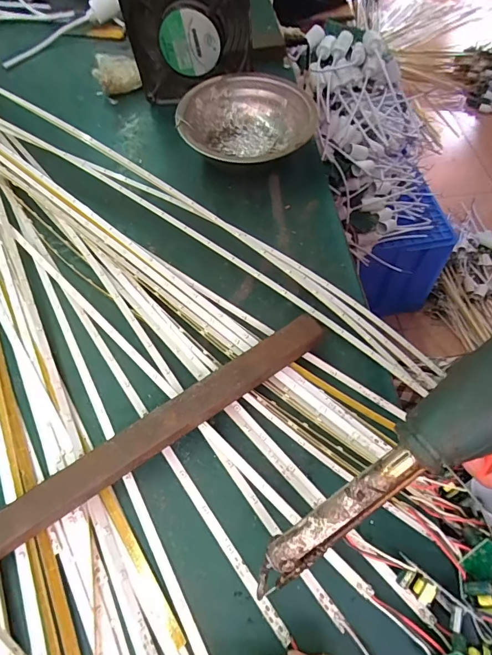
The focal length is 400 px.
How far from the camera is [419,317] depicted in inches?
45.23

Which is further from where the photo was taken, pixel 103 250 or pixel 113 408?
pixel 103 250

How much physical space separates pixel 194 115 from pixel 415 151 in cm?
86.2

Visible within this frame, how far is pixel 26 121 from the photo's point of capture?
411mm

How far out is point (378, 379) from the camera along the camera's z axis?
275 mm

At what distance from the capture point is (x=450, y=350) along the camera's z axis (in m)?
1.088

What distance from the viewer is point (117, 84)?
0.452m

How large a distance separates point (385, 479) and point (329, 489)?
0.063 metres

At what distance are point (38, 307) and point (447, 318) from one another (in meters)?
1.104

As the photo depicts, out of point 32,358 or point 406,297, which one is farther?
point 406,297

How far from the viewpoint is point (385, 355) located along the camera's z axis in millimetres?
285

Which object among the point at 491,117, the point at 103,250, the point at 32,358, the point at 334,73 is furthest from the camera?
the point at 491,117

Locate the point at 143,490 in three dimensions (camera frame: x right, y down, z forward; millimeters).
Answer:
(-63, 101, 248)

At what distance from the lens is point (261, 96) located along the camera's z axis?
407 mm

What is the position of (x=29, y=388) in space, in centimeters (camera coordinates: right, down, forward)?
(-15.2, 4.3, 28.2)

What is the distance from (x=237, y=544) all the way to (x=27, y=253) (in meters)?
0.282

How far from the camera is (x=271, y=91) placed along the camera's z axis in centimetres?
40.1

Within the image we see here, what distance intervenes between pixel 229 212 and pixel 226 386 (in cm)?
18.2

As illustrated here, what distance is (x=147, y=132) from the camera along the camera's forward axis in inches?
17.07

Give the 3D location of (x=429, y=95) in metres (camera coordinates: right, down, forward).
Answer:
(0.754, -0.958, 1.653)

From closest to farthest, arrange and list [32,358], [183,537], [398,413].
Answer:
[183,537]
[398,413]
[32,358]

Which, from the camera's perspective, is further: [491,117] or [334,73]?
[491,117]

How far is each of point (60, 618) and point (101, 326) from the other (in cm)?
17.9
